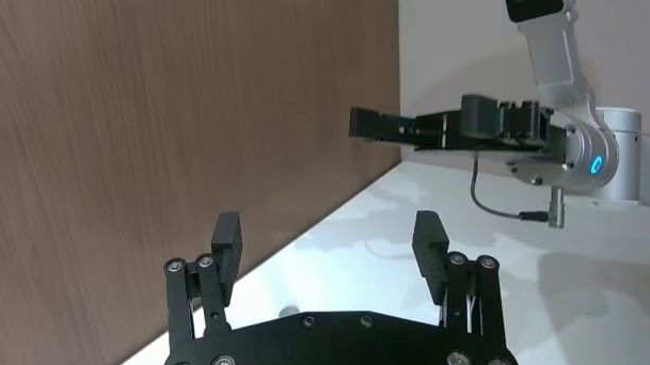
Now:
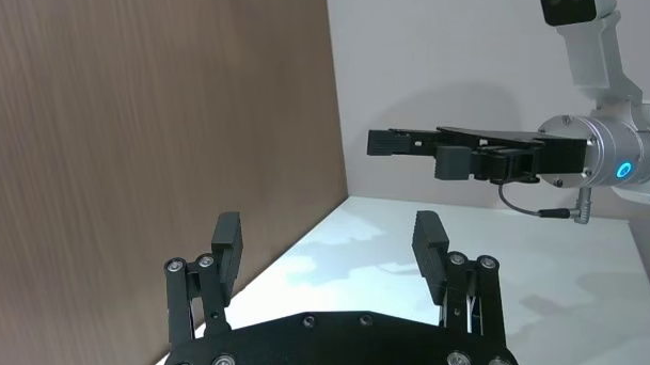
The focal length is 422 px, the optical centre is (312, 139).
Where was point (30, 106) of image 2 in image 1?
[117, 38]
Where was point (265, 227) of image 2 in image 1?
[320, 183]
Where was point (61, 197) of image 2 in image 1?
[140, 131]
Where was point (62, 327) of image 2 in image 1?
[137, 254]
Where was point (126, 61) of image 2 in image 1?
[204, 1]
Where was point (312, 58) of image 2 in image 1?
[377, 15]
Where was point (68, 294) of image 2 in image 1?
[143, 224]
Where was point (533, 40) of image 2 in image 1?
[623, 5]
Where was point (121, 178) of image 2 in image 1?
[194, 119]
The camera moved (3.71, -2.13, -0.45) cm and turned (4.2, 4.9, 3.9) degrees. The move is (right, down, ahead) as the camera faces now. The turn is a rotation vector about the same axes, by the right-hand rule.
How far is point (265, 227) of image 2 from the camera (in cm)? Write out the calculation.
In image 1: (320, 183)
Lens distortion: small
With the camera's turn undone = (320, 183) rotated by (-4.2, -4.9, -3.9) degrees = (288, 215)
Shift in x = 288 - 265 = 23 px
Pixels from centre = 288 - 312 = -24 px
Depth = (focal length · move right - pixels from centre · move ahead) / shift = (422 · 3.71 - (-24) · (-0.45)) / 23 = (1565.62 - 10.8) / 23 = 1554.82 / 23 = 67.6 cm
